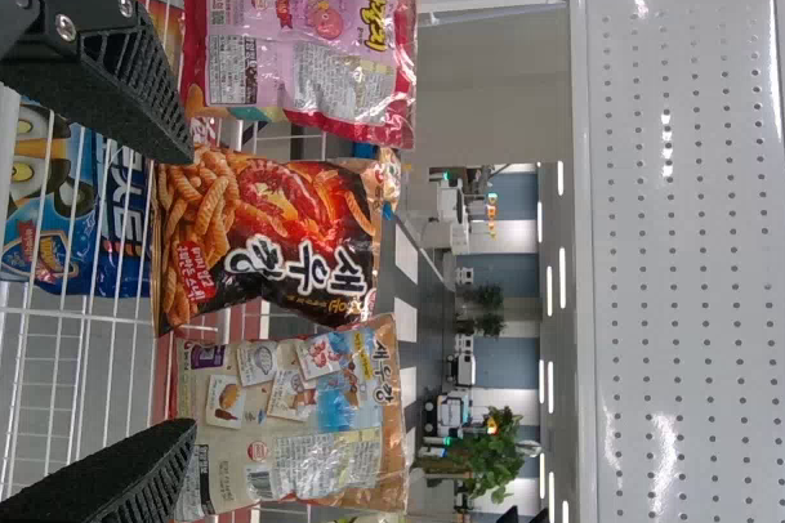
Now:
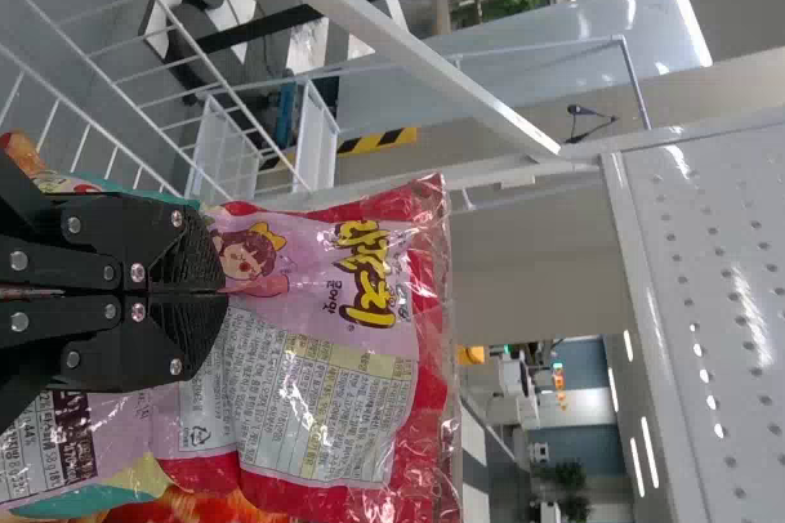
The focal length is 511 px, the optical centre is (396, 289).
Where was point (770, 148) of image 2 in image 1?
[689, 3]
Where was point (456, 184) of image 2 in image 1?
[454, 7]
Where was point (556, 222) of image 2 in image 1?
[514, 47]
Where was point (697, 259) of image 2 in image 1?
[621, 85]
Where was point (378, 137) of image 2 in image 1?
out of view
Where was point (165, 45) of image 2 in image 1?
out of view
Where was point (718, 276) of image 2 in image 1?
[631, 98]
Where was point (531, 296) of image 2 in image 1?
[480, 122]
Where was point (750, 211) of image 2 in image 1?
[663, 52]
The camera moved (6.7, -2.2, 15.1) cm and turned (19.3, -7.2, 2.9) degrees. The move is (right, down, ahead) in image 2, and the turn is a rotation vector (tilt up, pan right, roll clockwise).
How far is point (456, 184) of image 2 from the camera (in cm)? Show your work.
Match in image 1: (454, 7)
Lens distortion: small
With the camera's turn undone = (454, 7) rotated by (-19.3, 7.2, -2.9) degrees = (501, 196)
Disparity in x = 501 - 456 = 45 px
Pixels from centre = 501 - 396 = 105 px
Depth = (focal length × move right - pixels from centre × move ahead) / disparity = (511 × 6.7 - 105 × 15.1) / 45 = (3423.7 - 1585.5) / 45 = 1838.2 / 45 = 40.8 cm
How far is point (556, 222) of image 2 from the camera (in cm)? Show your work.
Match in image 1: (514, 47)
Lens distortion: small
With the camera's turn undone = (514, 47) rotated by (-19.3, 7.2, -2.9) degrees = (562, 224)
Disparity in x = 562 - 556 = 6 px, too small to triangulate
Depth by eye ≈ 162.4 cm
